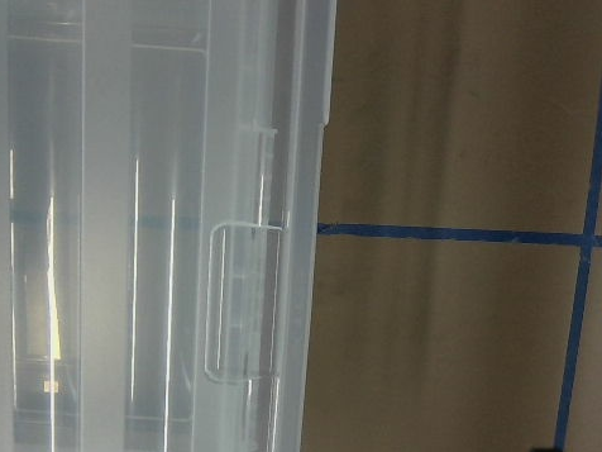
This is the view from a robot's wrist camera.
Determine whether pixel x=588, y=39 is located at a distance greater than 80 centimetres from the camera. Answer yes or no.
no
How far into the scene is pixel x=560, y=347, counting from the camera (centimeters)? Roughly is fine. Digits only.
50
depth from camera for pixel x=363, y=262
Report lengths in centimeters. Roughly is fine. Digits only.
49
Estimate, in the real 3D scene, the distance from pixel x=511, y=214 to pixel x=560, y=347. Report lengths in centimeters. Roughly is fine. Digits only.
13
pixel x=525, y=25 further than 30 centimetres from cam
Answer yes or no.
yes
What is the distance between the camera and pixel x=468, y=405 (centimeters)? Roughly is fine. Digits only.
51
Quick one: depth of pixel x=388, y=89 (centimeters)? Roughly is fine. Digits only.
47
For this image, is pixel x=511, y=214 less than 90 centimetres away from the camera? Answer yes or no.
yes
